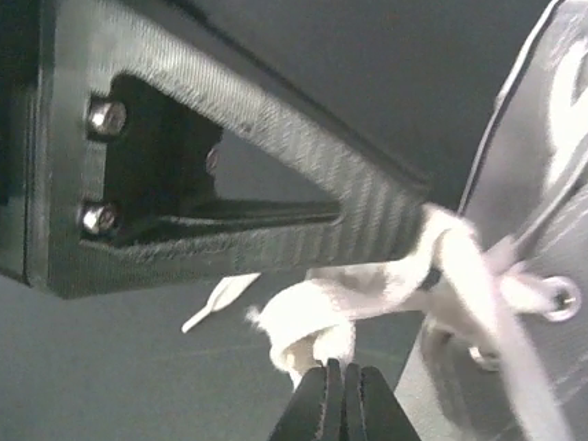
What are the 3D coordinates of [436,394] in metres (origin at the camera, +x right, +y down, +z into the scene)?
(0.033, 0.040, 0.122)

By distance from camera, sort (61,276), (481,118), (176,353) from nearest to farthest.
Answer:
(61,276) < (481,118) < (176,353)

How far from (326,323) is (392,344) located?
93 millimetres

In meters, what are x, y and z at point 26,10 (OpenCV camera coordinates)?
(-0.047, -0.037, 0.097)

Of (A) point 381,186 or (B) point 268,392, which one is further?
(B) point 268,392

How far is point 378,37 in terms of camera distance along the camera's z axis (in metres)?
0.23

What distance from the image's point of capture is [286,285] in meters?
0.22

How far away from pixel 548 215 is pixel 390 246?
0.128ft

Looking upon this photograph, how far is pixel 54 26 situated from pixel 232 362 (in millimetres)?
156

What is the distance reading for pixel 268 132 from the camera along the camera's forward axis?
0.335 ft

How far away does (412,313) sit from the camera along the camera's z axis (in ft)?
0.61

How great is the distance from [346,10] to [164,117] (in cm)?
16.0

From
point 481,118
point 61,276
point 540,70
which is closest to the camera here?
point 61,276

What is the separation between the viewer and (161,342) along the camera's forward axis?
9.81 inches

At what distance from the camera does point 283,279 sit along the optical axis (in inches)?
8.74

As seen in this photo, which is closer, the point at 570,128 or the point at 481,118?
the point at 570,128

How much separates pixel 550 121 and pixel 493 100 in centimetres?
5.6

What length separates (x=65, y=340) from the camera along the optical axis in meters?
0.29

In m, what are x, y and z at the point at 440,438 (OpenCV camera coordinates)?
(0.032, 0.048, 0.117)

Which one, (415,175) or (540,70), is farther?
(540,70)

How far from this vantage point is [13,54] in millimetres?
97

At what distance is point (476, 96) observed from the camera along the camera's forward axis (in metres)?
0.20

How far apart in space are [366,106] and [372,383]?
0.538 feet
